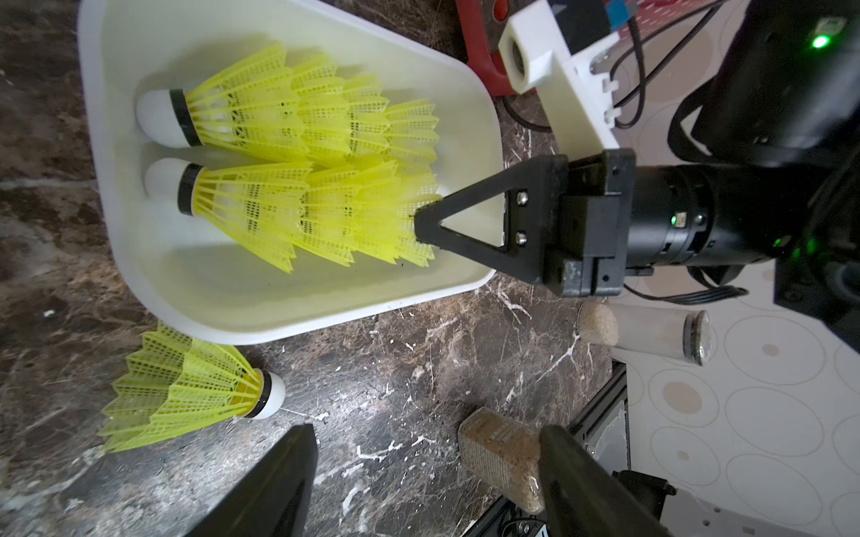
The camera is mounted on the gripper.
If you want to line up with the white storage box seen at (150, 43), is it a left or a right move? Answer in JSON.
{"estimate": "left"}
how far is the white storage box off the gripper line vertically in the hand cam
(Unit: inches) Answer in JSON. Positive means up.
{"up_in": 4.5}
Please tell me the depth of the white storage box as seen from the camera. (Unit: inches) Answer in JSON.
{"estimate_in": 5.6}
